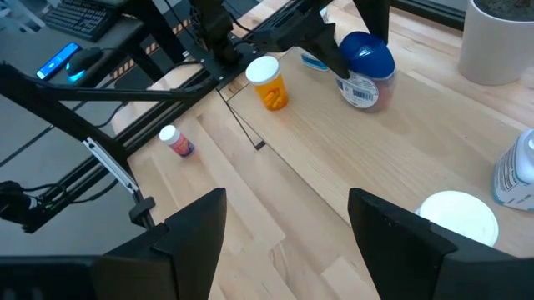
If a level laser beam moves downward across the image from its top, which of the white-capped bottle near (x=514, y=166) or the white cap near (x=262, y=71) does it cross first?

the white cap

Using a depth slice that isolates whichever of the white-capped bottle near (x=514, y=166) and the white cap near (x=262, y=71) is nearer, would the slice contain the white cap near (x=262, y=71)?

no

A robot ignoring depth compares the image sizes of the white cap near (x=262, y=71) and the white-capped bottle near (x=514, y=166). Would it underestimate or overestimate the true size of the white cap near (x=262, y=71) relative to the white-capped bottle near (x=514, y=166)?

underestimate

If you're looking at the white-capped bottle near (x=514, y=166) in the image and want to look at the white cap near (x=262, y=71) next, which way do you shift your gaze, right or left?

left

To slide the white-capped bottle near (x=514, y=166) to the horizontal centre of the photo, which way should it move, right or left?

left

